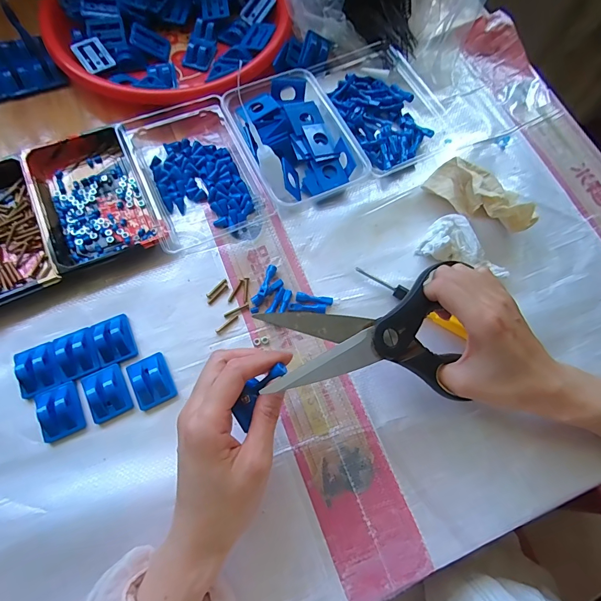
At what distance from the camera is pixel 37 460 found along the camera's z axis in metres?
0.308

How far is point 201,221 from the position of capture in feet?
1.307

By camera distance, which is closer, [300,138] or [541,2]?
[300,138]

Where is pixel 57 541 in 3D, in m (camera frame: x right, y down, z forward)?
(-0.193, 0.192, 0.288)

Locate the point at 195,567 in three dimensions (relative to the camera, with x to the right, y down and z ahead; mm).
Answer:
(-66, 167, 227)

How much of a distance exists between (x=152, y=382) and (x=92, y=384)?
5.4 centimetres

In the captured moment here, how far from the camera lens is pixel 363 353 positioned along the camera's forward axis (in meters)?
0.275

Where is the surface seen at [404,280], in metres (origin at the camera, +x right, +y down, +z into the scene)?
(0.108, -0.021, 0.375)

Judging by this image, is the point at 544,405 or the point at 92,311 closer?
the point at 544,405

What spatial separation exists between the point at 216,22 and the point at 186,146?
0.646 ft

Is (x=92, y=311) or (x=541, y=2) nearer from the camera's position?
(x=92, y=311)

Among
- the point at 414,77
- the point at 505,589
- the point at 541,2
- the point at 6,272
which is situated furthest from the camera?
the point at 541,2

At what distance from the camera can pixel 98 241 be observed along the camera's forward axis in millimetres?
380

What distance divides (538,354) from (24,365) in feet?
1.446

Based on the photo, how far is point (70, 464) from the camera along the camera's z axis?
0.311 metres

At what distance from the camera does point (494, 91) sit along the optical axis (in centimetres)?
48.3

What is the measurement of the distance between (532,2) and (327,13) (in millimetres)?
1223

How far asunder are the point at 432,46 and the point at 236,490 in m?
0.533

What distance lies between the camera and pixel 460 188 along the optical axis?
1.339ft

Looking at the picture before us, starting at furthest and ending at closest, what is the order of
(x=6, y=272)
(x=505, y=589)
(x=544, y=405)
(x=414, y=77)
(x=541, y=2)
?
(x=541, y=2), (x=414, y=77), (x=6, y=272), (x=505, y=589), (x=544, y=405)

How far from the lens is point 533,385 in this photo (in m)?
0.279

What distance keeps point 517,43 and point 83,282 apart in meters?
0.623

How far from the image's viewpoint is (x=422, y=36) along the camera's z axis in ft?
1.512
